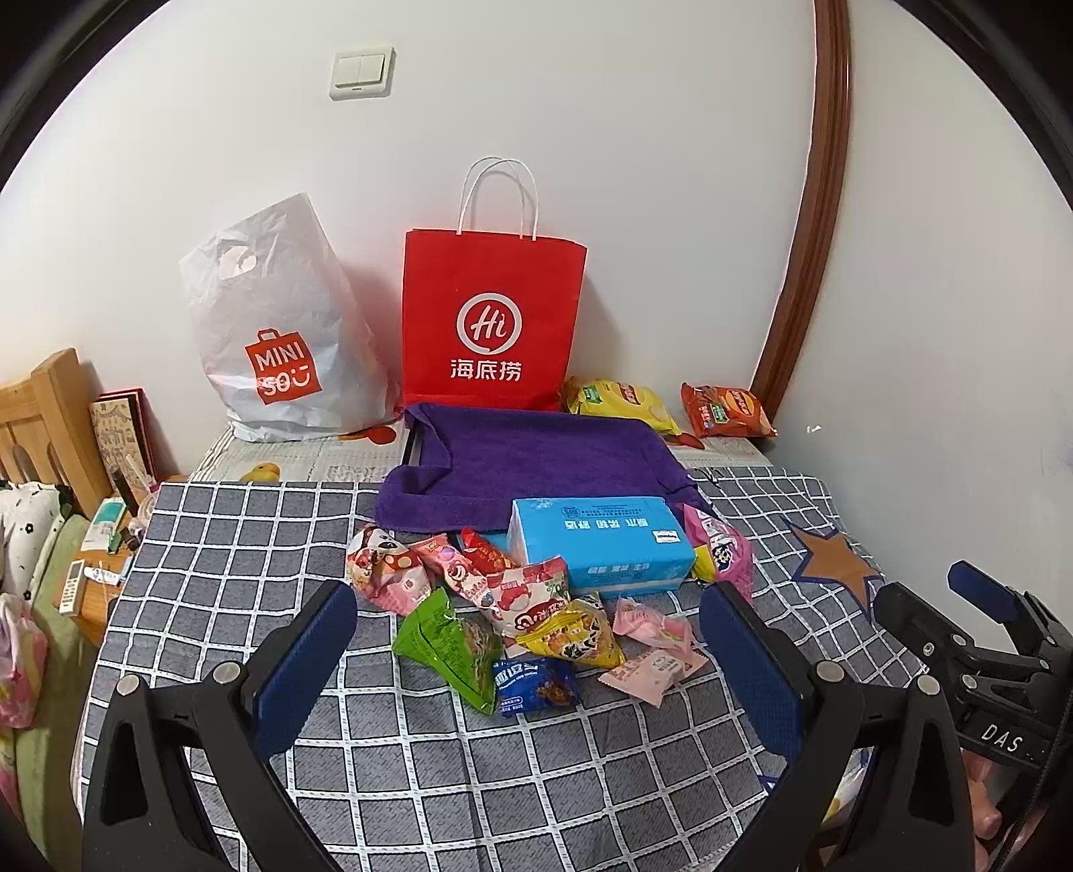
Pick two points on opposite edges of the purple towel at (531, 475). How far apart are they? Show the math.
Physical size ≈ 33.7 cm
Opposite edges: (403, 466), (694, 487)
Size in pixels = √((694 − 403)² + (487 − 466)²) = 292 px
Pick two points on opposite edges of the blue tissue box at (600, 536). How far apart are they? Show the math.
Physical size ≈ 8.9 cm
Opposite edges: (600, 498), (602, 594)
Size in pixels = √((602 − 600)² + (594 − 498)²) = 96 px
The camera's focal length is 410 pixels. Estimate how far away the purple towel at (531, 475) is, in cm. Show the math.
Distance = focal length × physical size / size in pixels = 410 × 33.7 / 292 = 47.3 cm
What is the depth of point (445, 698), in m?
0.256
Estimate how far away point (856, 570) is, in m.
0.405
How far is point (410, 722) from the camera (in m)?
0.231
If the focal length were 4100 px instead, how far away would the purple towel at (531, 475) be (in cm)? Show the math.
Distance = focal length × physical size / size in pixels = 4100 × 33.7 / 292 = 473.2 cm
